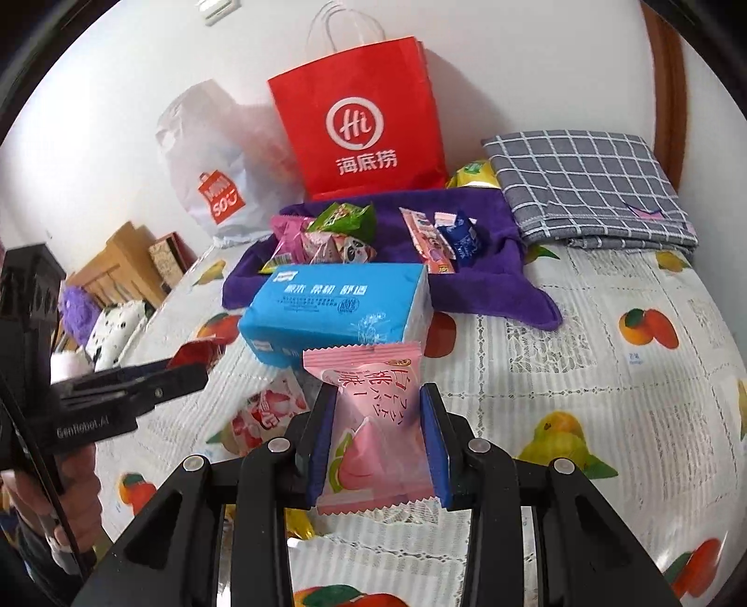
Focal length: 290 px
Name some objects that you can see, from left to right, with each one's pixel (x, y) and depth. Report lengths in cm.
white plastic bag: [230, 165]; 38.1 cm
red and white candy packet: [266, 414]; 20.7 cm
yellow snack packet: [298, 525]; 14.3 cm
blue tissue pack: [299, 308]; 22.5 cm
green snack packet: [347, 219]; 31.9 cm
red paper bag: [363, 119]; 33.8 cm
dark blue snack packet: [462, 236]; 29.1 cm
yellow snack packet: [480, 173]; 37.9 cm
purple towel: [496, 284]; 23.3 cm

